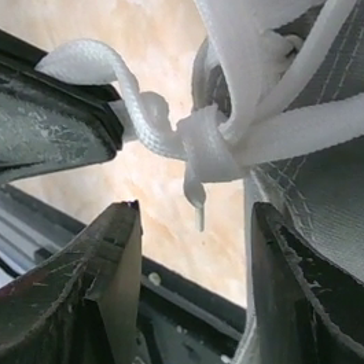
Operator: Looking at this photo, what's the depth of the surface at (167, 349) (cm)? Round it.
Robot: 40 cm
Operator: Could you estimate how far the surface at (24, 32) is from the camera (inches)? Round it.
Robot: 16 in
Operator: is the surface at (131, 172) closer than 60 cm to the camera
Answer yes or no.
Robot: yes
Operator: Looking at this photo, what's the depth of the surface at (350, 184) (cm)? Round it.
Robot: 14 cm
